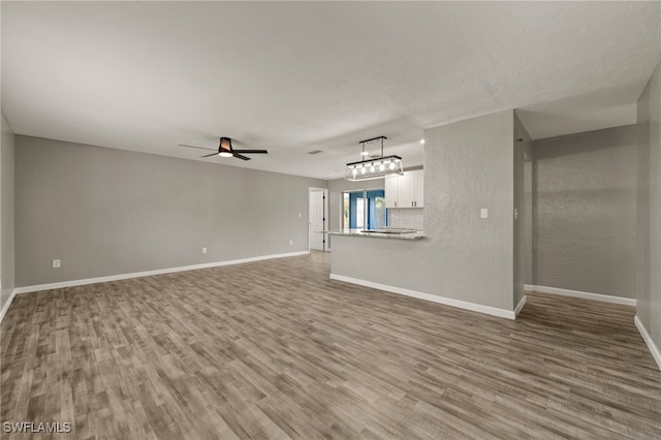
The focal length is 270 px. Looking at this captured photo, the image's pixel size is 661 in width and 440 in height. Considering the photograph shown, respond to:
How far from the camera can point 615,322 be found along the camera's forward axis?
3150 millimetres

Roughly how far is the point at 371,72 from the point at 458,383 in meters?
2.70

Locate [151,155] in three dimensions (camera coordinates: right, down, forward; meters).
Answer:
(-3.83, -1.38, 5.71)

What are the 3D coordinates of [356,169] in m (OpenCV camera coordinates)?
(0.48, -0.92, 4.90)

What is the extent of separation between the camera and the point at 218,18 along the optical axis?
5.93 feet

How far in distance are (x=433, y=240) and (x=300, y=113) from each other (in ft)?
8.54

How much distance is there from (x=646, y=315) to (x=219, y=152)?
5692 mm

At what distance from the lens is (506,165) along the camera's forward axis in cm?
331

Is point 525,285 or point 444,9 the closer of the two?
point 444,9

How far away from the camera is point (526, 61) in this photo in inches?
89.7

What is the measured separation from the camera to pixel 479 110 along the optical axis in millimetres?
3309

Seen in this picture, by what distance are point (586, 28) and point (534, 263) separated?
3.80 metres

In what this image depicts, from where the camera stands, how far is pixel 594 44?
2043 mm

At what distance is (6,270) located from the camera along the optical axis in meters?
3.67

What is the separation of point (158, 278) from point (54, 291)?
147 cm

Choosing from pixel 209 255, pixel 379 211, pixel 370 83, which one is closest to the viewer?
pixel 370 83

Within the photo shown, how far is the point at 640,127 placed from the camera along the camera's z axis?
2957 millimetres

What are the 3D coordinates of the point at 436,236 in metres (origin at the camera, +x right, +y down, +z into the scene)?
(1.56, 0.24, 3.93)

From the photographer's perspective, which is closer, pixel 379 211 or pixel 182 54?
pixel 182 54

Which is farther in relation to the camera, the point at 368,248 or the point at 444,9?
the point at 368,248

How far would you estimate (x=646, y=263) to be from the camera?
108 inches

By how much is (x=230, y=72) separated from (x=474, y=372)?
3356 mm

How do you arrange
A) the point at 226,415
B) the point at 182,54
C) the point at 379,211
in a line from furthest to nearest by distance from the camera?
1. the point at 379,211
2. the point at 182,54
3. the point at 226,415
